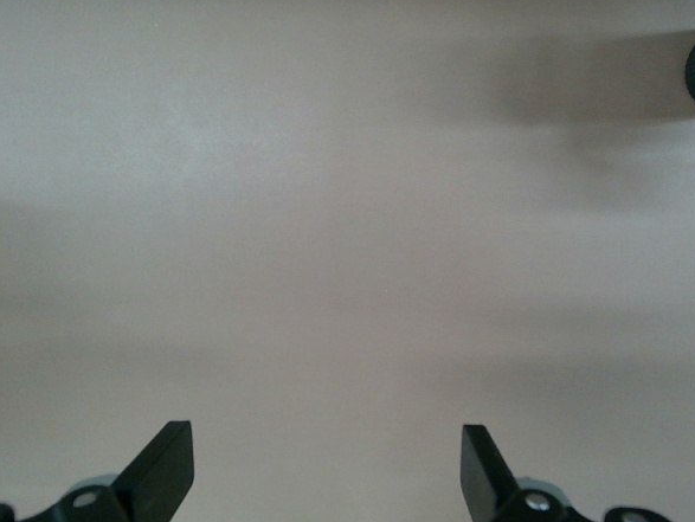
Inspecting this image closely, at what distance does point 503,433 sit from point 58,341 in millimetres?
601

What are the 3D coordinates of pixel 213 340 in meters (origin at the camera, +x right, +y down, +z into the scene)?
(-0.174, 0.103, 0.599)

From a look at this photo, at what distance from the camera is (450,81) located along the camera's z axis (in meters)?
0.53

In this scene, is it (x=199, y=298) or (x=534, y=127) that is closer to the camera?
(x=534, y=127)

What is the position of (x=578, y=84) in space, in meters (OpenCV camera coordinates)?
(0.267, -0.204, 0.521)

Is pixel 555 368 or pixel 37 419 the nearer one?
pixel 555 368

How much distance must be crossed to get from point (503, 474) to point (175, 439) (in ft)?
0.31

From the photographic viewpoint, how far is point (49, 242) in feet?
1.97

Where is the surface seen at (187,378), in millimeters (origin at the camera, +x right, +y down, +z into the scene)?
(-211, 155, 609)

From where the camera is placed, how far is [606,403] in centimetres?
56.6

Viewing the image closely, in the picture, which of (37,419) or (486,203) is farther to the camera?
(37,419)

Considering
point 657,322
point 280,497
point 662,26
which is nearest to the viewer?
point 662,26

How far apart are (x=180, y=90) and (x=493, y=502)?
573 millimetres

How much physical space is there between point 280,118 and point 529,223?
0.33 m

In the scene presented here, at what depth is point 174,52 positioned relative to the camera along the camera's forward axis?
0.56 metres

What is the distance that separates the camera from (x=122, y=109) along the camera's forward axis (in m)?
0.57

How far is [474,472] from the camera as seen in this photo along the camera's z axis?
12.8 centimetres

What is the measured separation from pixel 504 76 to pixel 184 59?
0.38 metres

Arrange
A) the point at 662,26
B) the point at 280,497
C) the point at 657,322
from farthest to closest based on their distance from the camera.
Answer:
the point at 280,497
the point at 657,322
the point at 662,26

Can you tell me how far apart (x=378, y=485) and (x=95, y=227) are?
501mm

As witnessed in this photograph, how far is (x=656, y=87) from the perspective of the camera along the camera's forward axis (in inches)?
20.22

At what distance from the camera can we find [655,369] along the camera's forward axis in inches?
21.87

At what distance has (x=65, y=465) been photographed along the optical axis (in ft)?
2.10
